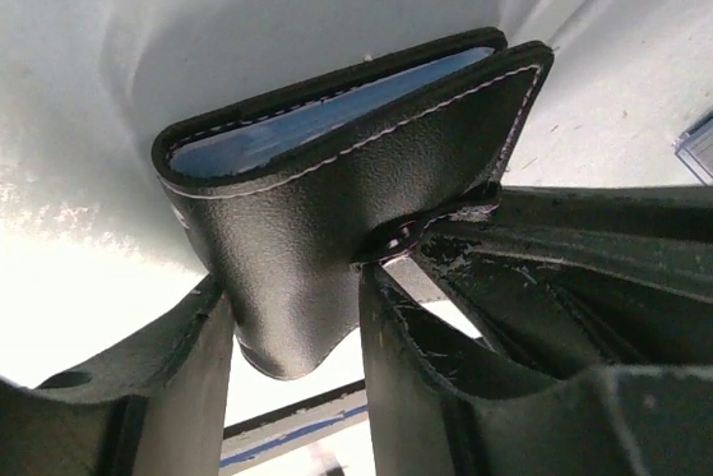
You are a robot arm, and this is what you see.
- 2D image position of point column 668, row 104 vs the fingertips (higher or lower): higher
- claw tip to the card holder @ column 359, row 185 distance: 4.9 centimeters
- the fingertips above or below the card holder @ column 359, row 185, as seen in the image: below
